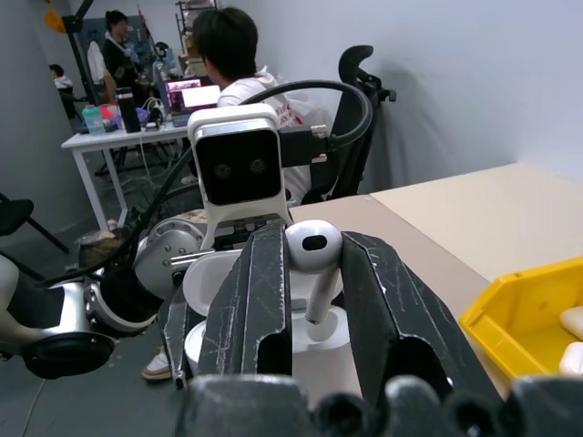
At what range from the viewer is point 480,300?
1.137 ft

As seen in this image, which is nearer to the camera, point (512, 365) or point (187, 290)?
point (187, 290)

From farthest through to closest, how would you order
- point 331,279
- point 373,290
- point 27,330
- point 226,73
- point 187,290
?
point 226,73
point 27,330
point 187,290
point 331,279
point 373,290

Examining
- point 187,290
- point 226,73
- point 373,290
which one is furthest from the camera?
point 226,73

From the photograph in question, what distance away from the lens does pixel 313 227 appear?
0.323 ft

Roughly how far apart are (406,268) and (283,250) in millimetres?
26

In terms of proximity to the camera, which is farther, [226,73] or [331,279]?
[226,73]

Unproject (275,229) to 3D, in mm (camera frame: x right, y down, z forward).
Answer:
(-3, 3, 91)

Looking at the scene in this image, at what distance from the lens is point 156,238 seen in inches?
10.88

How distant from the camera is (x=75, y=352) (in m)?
0.282

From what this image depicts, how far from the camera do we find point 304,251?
96 millimetres

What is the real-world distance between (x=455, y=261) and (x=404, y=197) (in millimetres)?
245

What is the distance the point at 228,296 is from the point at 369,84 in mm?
1235

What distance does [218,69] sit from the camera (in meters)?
1.091

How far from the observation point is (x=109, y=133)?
151.5 centimetres

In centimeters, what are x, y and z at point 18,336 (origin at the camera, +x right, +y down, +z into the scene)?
(-19.8, 8.7, 26.4)

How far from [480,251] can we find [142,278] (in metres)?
0.456

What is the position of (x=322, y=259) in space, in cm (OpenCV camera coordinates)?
(0.9, 1.1, 9.7)

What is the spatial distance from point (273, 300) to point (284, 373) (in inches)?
0.49

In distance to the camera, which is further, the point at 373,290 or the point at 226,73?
the point at 226,73

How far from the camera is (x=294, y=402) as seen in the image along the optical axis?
45mm

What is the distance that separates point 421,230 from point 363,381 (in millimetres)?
559

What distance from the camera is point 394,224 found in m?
0.624
